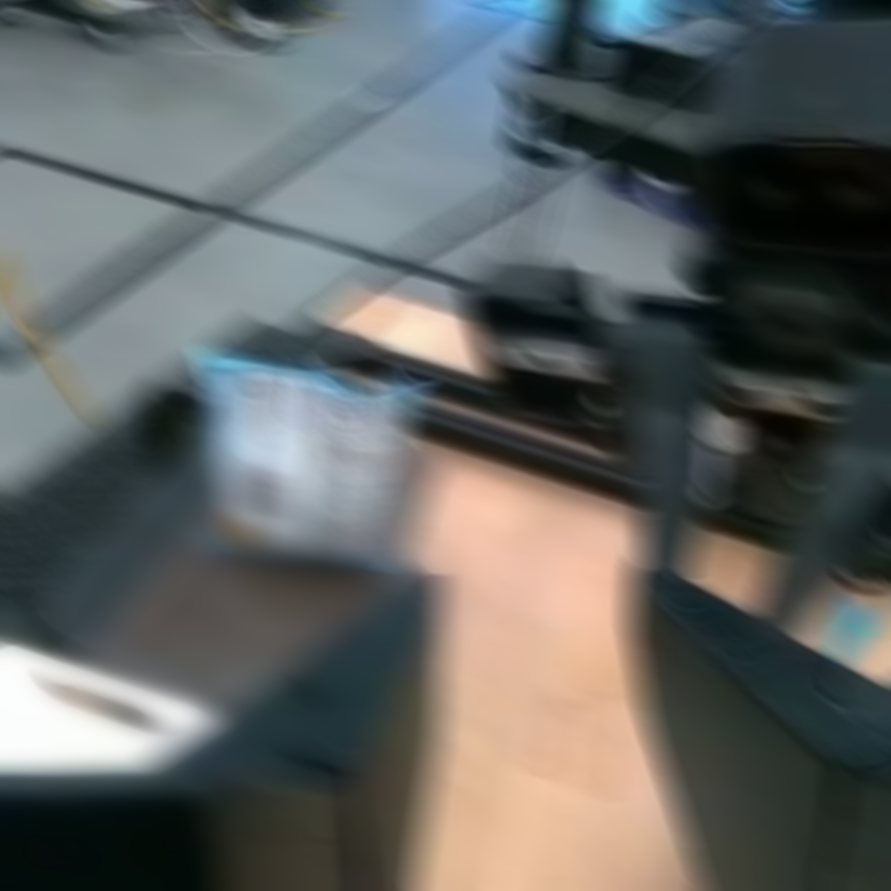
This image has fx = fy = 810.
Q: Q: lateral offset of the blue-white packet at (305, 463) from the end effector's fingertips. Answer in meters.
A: 0.095m to the left
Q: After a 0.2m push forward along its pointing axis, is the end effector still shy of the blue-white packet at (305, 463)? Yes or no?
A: yes
